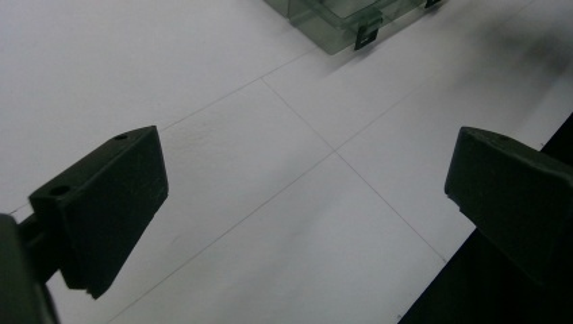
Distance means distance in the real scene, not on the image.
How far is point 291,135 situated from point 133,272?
0.458 feet

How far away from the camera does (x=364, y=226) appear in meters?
0.20

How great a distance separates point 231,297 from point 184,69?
187 mm

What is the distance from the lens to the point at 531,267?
0.07 meters

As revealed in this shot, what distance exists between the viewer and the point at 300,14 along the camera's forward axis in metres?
0.27

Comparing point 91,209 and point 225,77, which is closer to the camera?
point 91,209

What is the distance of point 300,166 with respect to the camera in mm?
217

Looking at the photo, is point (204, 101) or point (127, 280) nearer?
point (127, 280)

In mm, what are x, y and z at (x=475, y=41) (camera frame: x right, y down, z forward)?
(202, -130, 312)

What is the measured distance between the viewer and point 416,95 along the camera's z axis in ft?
0.87

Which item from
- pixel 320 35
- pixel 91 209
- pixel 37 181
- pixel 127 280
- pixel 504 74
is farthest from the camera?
pixel 504 74

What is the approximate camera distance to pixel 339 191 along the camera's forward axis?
21.1cm

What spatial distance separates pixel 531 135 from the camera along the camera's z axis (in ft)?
0.84

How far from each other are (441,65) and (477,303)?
0.702ft

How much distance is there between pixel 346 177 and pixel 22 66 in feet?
0.89

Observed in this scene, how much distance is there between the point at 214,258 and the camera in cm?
18.0

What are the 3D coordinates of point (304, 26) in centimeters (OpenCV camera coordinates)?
(1.7, -13.0, 28.0)

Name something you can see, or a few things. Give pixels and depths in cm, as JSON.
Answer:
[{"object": "box", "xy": [350, 16], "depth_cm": 24.0}]
